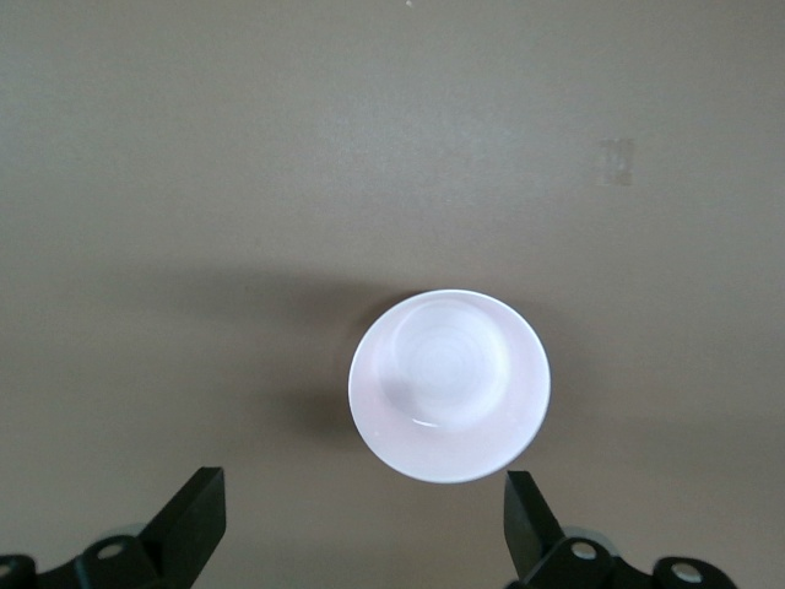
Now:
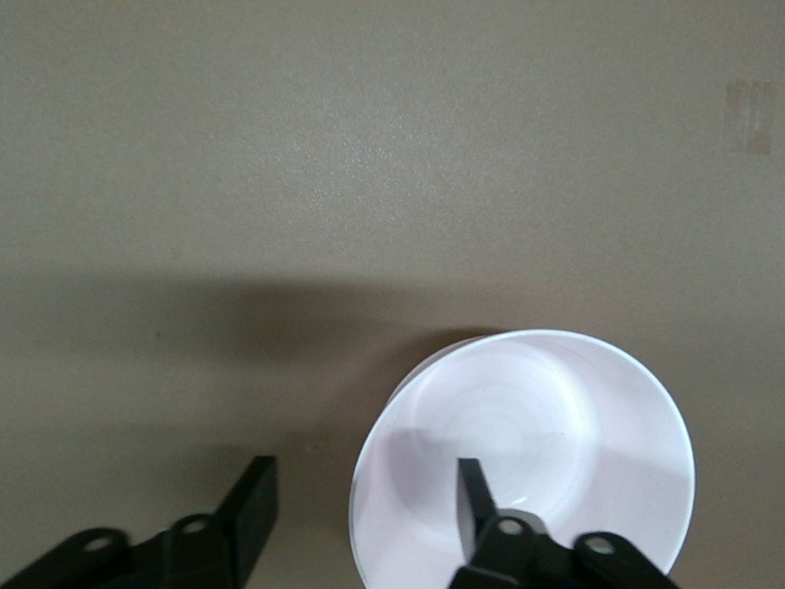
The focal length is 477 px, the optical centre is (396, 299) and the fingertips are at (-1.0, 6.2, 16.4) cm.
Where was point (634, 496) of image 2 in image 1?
[525, 398]
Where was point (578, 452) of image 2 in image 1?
[497, 372]
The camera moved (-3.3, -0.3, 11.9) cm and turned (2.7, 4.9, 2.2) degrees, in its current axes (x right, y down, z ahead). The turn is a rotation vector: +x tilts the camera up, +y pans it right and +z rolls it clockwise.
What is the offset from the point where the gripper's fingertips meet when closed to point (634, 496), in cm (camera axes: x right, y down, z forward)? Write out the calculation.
In image 1: (525, 398)
Lens distortion: small
Without the rotation = (525, 398) rotated by (-2.7, -4.9, -2.2) degrees = (487, 415)
Shift in x = 487 - 634 = -147 px
Pixels from centre = 487 - 396 = 91 px
Depth = (focal length * move right - pixels from centre * move ahead) / shift = (477 * (-3.3) - 91 * 11.9) / (-147) = (-1574.1 - 1082.9) / (-147) = -2657 / (-147) = 18.1 cm
Right of the camera = (x - centre x) * depth / focal length = (634 - 396) * 18.1 / 477 = 9.0 cm
Down from the camera = (y - centre y) * depth / focal length = (496 - 299) * 18.1 / 477 = 7.5 cm
Offset = (right, down, depth) - fingertips = (9.0, 7.5, 18.1) - (-1.0, 6.2, 16.4) = (10.0, 1.3, 1.7) cm
Between the fingers? no
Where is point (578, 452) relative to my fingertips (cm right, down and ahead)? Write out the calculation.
In image 1: (497, 372)
Lens distortion: small
Without the rotation = (497, 372) rotated by (-2.7, -4.9, -2.2) degrees = (459, 391)
Shift in x = 459 - 578 = -119 px
Pixels from centre = 459 - 396 = 63 px
Depth = (focal length * move right - pixels from centre * move ahead) / shift = (477 * (-3.3) - 63 * 11.9) / (-119) = (-1574.1 - 749.7) / (-119) = -2323.8 / (-119) = 19.5 cm
Right of the camera = (x - centre x) * depth / focal length = (578 - 396) * 19.5 / 477 = 7.4 cm
Down from the camera = (y - centre y) * depth / focal length = (452 - 299) * 19.5 / 477 = 6.3 cm
Offset = (right, down, depth) - fingertips = (7.4, 6.3, 19.5) - (-1.0, 6.2, 16.4) = (8.4, 0.1, 3.1) cm
Between the fingers? no
